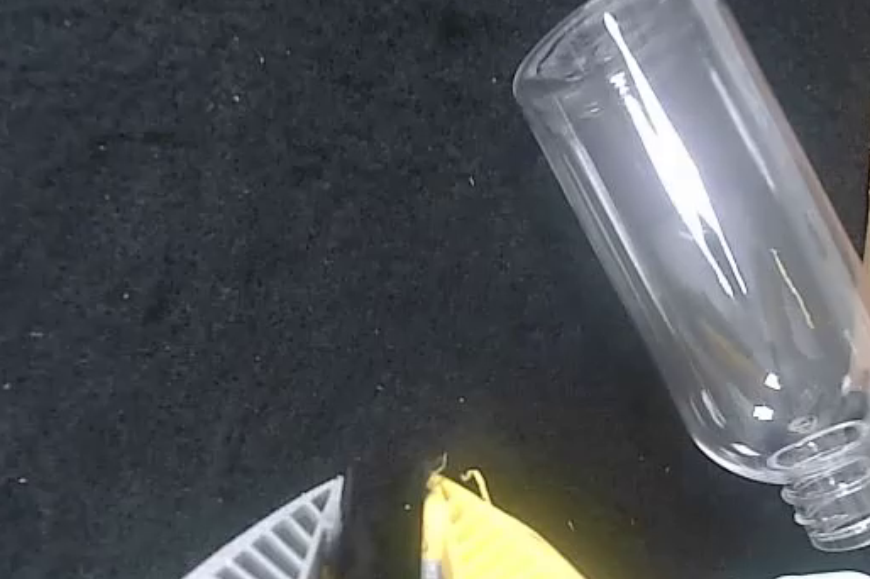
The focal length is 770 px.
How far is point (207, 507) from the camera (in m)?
0.146
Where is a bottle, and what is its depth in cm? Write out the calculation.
Location: (713, 227)
Edges: (635, 322), (835, 217)
Size in pixels = √((835 − 635)² + (322 − 217)²) = 226 px
Actual size ≈ 4.3 cm
Distance from the camera = focal length × actual size ÷ size in pixels = 770 × 4.3 ÷ 226 = 14.7 cm
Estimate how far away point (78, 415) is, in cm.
14.4
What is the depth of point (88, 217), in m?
0.151
